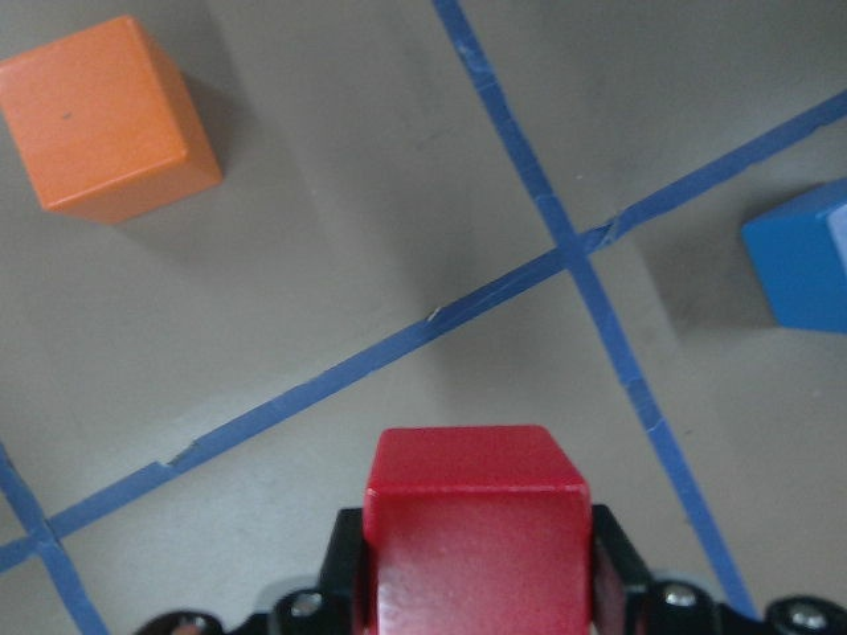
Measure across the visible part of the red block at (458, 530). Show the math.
Physical size ~ 4.9 cm
Edges: (364, 530), (590, 530)
Size in pixels = 590 - 364 = 226 px
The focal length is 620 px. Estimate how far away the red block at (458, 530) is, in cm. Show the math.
Depth = focal length * physical size / size in pixels = 620 * 4.9 / 226 = 13.4 cm
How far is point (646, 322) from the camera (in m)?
0.264
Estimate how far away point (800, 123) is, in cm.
26.5
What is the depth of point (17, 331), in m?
0.243
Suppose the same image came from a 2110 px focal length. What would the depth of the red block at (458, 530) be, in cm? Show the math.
Depth = focal length * physical size / size in pixels = 2110 * 4.9 / 226 = 45.7 cm
